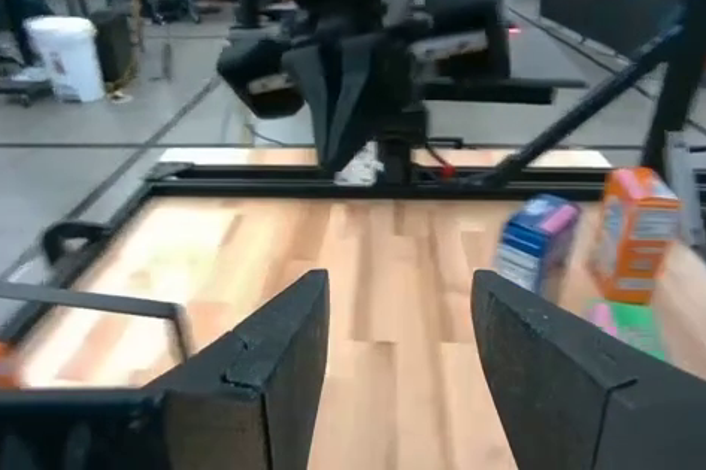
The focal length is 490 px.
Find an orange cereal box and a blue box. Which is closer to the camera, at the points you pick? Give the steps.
Orange cereal box: pixel (638, 229), depth ≈ 45.8 cm
Blue box: pixel (538, 233), depth ≈ 40.3 cm
Comparison: 40.3 < 45.8
Closer to the camera: blue box
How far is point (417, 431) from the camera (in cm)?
37.9
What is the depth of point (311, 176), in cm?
73.9
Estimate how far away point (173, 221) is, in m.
0.66
